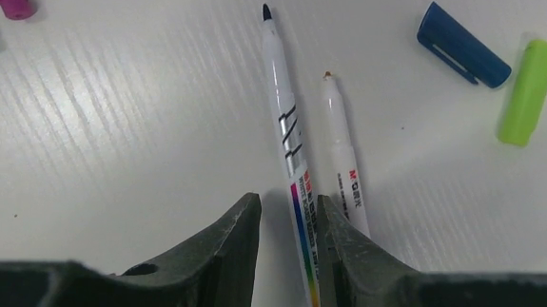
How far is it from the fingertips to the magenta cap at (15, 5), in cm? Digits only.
13.7
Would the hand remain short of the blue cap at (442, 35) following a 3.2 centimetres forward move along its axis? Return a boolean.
True
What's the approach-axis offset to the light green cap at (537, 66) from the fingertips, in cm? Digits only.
4.1
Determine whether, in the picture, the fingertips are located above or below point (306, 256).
Above
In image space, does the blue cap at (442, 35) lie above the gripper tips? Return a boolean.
True
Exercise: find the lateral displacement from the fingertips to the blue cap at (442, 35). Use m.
0.052 to the right
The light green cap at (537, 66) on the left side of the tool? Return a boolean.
False
